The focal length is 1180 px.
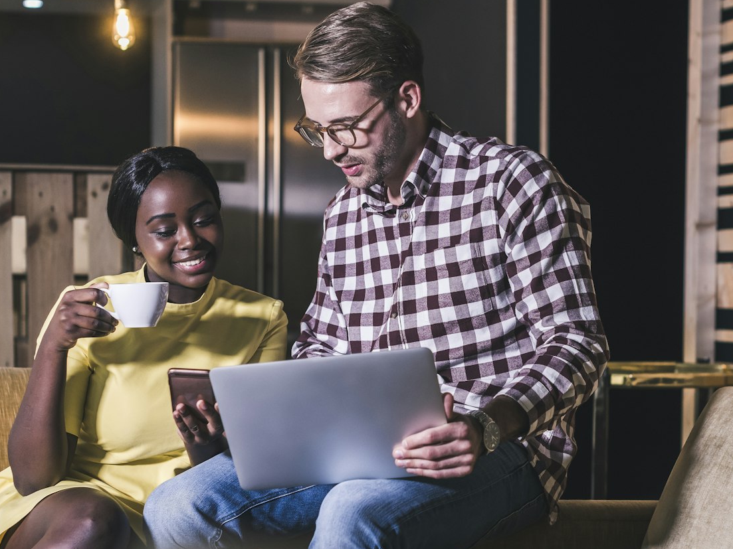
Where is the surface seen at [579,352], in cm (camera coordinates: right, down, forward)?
(35, 13, 191)

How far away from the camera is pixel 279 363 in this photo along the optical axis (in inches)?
66.4

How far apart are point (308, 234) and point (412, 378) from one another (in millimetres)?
4208

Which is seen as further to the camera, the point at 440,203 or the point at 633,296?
the point at 633,296

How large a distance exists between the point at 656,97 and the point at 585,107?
0.26m

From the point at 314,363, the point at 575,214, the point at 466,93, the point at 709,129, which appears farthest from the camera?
the point at 466,93

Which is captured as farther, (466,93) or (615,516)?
(466,93)

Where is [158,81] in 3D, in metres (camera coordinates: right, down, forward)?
(-1.09, -1.02, 6.33)

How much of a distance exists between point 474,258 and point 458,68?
2.88m

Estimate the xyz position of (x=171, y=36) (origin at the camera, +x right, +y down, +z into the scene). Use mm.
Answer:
(-962, -1181, 5964)

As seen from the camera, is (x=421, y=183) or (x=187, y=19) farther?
(x=187, y=19)

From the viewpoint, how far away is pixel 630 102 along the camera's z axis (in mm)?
3925

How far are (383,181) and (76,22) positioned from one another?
15.5 feet

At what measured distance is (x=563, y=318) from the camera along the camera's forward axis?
1.96m

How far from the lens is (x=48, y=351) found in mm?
2157

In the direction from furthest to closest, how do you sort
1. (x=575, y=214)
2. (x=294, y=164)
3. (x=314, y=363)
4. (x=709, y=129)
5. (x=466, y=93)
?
(x=294, y=164) → (x=466, y=93) → (x=709, y=129) → (x=575, y=214) → (x=314, y=363)

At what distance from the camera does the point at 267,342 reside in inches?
95.3

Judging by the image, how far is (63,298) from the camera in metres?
2.12

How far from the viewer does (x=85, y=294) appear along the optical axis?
2100 mm

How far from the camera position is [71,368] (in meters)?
2.25

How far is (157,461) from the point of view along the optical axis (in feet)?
7.52

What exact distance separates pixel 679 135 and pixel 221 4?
116 inches

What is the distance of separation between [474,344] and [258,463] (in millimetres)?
489
